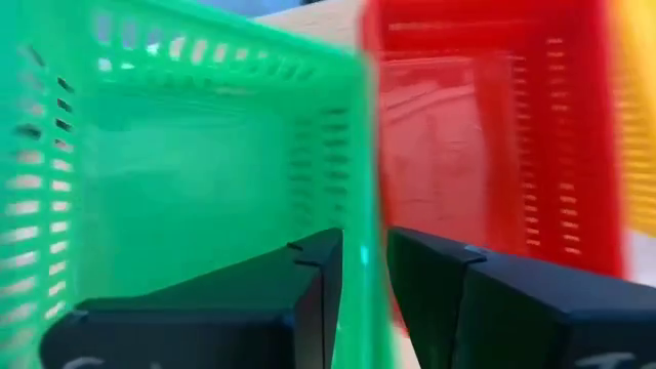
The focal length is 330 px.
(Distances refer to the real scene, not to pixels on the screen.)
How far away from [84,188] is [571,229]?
0.248 metres

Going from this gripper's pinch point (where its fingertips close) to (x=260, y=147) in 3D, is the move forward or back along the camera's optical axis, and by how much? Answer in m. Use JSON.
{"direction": "forward", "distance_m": 0.068}

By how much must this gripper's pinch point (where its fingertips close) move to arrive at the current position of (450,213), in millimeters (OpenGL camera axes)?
(70, 2, -111)

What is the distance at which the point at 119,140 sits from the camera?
140 millimetres

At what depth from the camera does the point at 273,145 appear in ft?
0.589

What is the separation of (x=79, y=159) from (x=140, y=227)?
3.7cm

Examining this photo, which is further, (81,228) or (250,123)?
(250,123)

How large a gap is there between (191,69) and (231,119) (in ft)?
0.122

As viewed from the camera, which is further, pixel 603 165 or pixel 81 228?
pixel 603 165

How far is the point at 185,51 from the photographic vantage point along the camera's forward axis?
0.122m

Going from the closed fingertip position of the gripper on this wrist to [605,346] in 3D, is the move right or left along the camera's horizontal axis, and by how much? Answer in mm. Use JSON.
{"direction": "right", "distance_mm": 20}

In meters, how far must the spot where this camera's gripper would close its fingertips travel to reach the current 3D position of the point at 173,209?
0.095

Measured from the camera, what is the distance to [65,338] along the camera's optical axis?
3.6cm

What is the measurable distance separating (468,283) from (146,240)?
137mm

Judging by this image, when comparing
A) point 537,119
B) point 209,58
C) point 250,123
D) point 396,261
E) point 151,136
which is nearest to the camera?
point 396,261

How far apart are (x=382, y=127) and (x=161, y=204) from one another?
13.6 centimetres

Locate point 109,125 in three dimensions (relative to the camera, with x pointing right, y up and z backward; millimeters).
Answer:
(-92, 26, -137)

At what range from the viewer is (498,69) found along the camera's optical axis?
22.4cm

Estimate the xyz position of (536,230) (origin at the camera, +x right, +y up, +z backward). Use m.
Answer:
(0.134, -0.027, -0.215)

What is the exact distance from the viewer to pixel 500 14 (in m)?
0.194

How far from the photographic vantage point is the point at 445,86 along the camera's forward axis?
221 millimetres

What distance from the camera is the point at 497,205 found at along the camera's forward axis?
0.733ft

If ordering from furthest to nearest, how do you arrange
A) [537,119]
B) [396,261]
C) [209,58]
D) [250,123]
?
[537,119], [250,123], [209,58], [396,261]

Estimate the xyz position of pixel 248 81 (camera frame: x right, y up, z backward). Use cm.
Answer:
(-3.7, 4.8, -14.9)

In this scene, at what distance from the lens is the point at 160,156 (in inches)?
5.92

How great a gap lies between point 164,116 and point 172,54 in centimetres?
3.6

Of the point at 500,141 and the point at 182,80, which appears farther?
the point at 500,141
